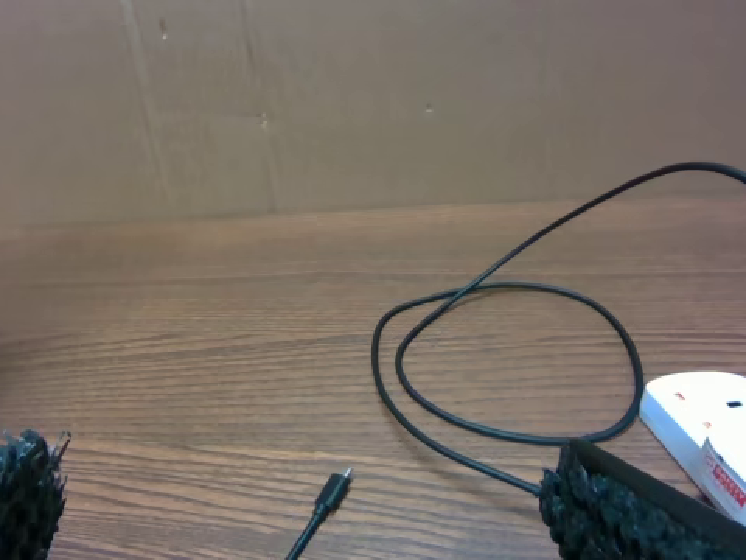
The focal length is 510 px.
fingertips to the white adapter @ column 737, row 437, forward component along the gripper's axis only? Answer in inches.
About 5 inches.
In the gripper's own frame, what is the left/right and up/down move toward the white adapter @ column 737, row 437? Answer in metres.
Move 0.21 metres to the right and 0.10 metres down.
